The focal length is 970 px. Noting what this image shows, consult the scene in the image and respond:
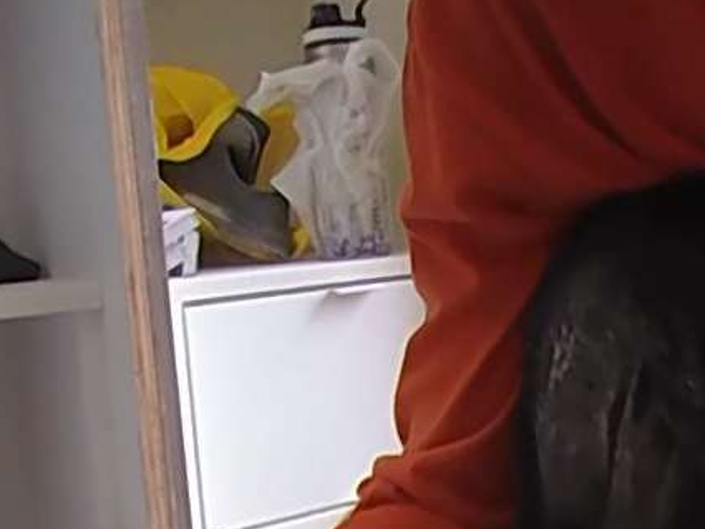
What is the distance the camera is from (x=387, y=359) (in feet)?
3.132

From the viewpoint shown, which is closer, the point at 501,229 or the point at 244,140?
the point at 501,229

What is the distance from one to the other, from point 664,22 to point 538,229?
69 millimetres

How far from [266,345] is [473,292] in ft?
2.056

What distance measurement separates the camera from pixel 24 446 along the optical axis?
1437 millimetres

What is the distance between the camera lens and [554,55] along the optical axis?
24.4 centimetres

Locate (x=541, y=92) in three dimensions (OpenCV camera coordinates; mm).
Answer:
(49, -45, 249)

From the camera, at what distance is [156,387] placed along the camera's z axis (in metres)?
0.784

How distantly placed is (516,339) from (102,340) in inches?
24.73

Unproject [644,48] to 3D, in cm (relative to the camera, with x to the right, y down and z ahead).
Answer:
(7.3, -5.4, 23.7)

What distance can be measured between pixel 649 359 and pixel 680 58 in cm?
7.4

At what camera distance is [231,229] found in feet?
3.420

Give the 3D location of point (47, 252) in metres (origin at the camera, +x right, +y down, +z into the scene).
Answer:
(-0.358, -0.014, 1.154)

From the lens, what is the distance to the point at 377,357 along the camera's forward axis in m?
0.947

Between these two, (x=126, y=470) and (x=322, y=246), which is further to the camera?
(x=322, y=246)

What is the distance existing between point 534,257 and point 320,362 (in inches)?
25.77

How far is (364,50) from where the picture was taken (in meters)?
0.987

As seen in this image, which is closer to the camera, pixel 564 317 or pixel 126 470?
pixel 564 317

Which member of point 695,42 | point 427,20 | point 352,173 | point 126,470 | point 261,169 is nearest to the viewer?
point 695,42

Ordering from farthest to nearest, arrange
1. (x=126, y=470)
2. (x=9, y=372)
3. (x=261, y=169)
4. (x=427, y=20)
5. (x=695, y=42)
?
(x=9, y=372)
(x=261, y=169)
(x=126, y=470)
(x=427, y=20)
(x=695, y=42)

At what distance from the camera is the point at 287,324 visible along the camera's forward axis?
36.16 inches

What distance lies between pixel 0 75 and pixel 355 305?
53.3 cm

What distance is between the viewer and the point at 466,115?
259 mm
